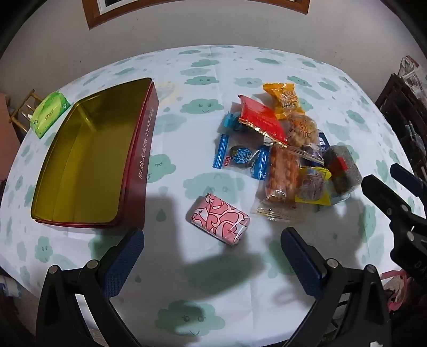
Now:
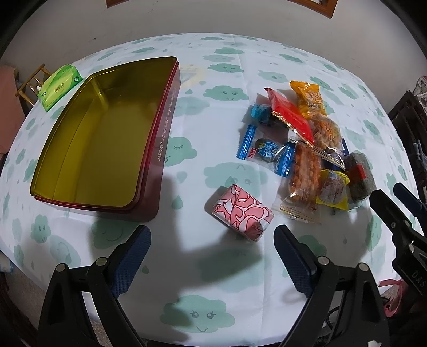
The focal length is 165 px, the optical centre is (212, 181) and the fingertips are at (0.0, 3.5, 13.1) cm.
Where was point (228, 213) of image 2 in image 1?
[204, 220]
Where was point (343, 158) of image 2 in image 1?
[322, 153]
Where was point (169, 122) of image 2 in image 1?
[148, 141]
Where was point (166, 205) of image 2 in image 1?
[151, 218]
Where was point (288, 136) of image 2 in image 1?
[263, 140]
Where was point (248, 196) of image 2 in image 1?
[222, 202]
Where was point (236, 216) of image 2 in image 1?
[211, 223]
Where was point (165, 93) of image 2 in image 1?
[141, 113]
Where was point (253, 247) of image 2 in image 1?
[234, 251]
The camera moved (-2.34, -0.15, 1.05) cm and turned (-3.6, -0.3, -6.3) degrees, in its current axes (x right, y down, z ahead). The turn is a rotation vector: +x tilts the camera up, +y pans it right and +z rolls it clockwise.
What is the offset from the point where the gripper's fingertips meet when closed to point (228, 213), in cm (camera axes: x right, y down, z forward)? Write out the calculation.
Match in image 1: (204, 220)
Lens distortion: small
Without the rotation = (204, 220) rotated by (3.6, 0.3, 6.3) degrees = (201, 208)
Shift in x = 201 − 228 = -27 px
Pixels from centre = 201 − 212 = -11 px
Depth = (focal length × move right − pixels from centre × move ahead) / shift = (165 × (-2.34) − (-11) × 1.05) / (-27) = (-386.1 − (-11.55)) / (-27) = -374.55 / (-27) = 13.9 cm
Right of the camera = (x − centre x) × depth / focal length = (228 − 212) × 13.9 / 165 = 1.3 cm
Down from the camera = (y − centre y) × depth / focal length = (213 − 181) × 13.9 / 165 = 2.7 cm
From the fingertips = (right, down, depth) − fingertips = (1.3, 2.7, 13.9) − (0.0, 3.5, 13.1) = (1.3, -0.8, 0.8) cm
Between the fingers? maybe
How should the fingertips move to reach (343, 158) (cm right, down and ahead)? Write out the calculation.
Match in image 1: (322, 153)
Lens distortion: too large to triangulate
Estimated depth ≈ 16.5 cm
Right of the camera ≈ 17.3 cm
Down from the camera ≈ -3.0 cm
From the fingertips = (right, down, depth) − fingertips = (17.3, -3.0, 16.5) − (0.0, 3.5, 13.1) = (17.3, -6.5, 3.4) cm
Between the fingers? no
